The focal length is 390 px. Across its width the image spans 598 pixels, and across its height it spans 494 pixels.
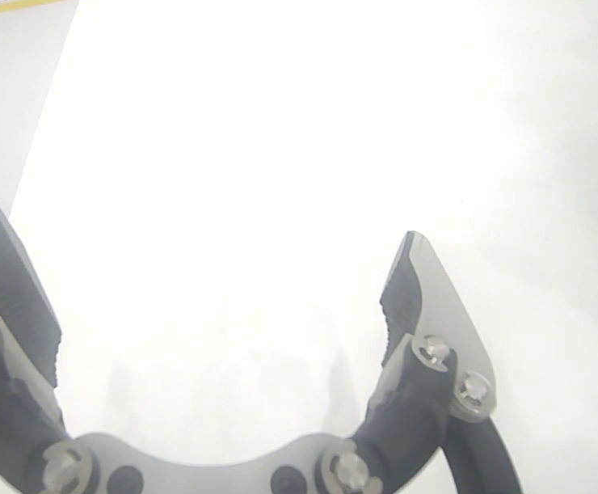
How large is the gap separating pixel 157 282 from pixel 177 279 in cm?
1.2

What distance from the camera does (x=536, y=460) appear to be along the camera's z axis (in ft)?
0.646

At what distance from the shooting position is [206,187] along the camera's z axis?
0.270m

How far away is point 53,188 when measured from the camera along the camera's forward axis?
267 millimetres

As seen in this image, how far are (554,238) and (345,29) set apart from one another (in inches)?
9.91

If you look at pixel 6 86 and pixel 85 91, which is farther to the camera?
pixel 6 86

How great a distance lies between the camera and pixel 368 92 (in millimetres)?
324

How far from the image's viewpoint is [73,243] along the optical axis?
0.243 m

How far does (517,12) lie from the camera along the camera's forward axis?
386mm

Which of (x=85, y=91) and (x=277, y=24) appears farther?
(x=277, y=24)

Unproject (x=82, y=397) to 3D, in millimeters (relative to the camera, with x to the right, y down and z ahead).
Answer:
(-115, 83, 194)

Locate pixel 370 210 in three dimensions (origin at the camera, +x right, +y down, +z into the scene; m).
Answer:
(0.046, -0.024, 0.265)

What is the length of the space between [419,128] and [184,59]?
220 millimetres

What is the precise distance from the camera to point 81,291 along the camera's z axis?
0.739 feet

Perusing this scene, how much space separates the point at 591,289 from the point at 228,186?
0.221 m

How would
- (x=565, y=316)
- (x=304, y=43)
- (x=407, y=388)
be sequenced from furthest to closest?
(x=304, y=43) > (x=565, y=316) > (x=407, y=388)

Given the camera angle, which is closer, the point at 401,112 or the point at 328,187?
the point at 328,187

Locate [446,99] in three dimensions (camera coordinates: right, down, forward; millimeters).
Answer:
(114, -116, 322)

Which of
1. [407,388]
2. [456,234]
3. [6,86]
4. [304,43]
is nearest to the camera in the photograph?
[407,388]

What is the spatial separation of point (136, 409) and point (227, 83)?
0.879ft

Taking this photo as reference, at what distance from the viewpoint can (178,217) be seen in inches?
10.13

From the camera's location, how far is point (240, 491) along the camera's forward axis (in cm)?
6.0

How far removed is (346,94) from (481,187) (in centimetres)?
12.5
